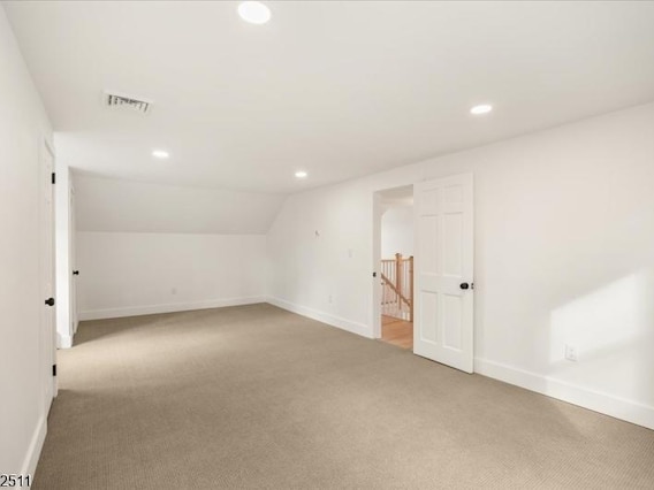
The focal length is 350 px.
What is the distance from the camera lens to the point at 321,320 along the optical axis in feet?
20.3

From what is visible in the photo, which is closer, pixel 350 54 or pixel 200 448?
pixel 350 54

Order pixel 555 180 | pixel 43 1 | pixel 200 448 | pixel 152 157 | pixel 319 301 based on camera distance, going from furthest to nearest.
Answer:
pixel 319 301, pixel 152 157, pixel 555 180, pixel 200 448, pixel 43 1

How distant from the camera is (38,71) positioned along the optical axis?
2.23m

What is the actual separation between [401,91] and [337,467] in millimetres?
2478

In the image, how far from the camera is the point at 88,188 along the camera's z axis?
576cm

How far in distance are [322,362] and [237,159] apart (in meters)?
2.66

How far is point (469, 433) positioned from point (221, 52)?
298cm

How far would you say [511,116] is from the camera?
282 cm

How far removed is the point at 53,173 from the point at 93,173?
7.79 feet

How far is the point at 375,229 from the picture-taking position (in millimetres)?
5144

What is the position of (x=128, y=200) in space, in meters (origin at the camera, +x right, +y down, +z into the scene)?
(-3.41, -0.76, 6.19)

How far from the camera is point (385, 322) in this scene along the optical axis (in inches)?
246

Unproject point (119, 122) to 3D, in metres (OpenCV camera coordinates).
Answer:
(-1.79, -1.06, 3.12)

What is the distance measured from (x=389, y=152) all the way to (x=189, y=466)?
3.37 meters

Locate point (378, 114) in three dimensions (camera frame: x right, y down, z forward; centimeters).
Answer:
(42, -105, 282)

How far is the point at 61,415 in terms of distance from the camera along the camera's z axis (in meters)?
2.90

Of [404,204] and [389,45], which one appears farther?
[404,204]

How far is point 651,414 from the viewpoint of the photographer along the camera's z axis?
252cm

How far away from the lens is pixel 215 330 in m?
5.70

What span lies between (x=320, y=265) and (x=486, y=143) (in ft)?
11.6

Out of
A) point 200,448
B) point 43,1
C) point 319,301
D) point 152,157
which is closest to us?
point 43,1
